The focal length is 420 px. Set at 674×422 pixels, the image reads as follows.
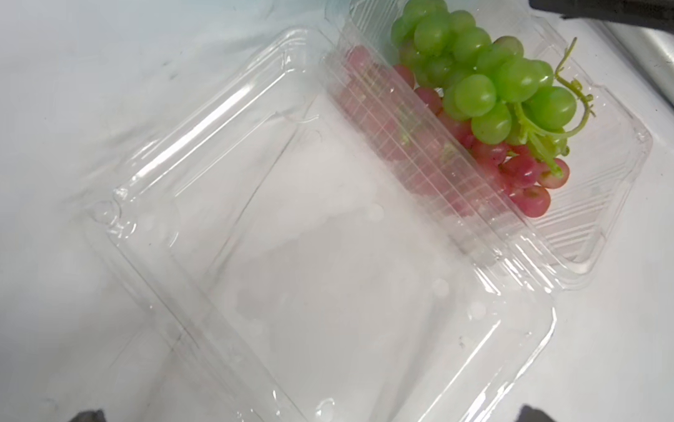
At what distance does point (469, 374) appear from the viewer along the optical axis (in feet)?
0.716

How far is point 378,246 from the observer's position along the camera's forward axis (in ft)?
0.732

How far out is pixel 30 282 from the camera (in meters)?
0.155

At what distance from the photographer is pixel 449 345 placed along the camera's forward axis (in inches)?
8.65

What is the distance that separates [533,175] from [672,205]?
0.609ft

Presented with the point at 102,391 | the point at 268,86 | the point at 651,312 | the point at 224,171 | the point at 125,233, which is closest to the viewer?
the point at 102,391

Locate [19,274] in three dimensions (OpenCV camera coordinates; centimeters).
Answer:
(-12.2, 2.3, 15.5)

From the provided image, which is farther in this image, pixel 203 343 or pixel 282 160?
pixel 282 160

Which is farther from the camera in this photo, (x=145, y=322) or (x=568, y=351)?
(x=568, y=351)

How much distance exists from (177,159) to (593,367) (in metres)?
0.253

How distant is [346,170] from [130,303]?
0.123 m

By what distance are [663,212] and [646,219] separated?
0.078 feet

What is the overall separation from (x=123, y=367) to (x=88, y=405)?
16 millimetres

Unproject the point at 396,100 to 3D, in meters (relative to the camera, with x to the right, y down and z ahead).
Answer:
(0.031, -0.056, 0.228)

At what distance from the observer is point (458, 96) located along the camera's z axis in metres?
0.205

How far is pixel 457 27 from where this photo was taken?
232 millimetres

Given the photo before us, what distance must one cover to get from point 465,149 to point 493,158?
0.050ft

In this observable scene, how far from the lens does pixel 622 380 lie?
25.8cm

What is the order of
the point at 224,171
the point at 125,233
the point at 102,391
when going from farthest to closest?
the point at 224,171 → the point at 125,233 → the point at 102,391

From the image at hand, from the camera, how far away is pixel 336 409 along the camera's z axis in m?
0.186

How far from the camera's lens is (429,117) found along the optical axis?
221mm

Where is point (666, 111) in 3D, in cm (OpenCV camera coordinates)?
(29.1, -8.3, 38.8)

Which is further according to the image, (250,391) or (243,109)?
(243,109)
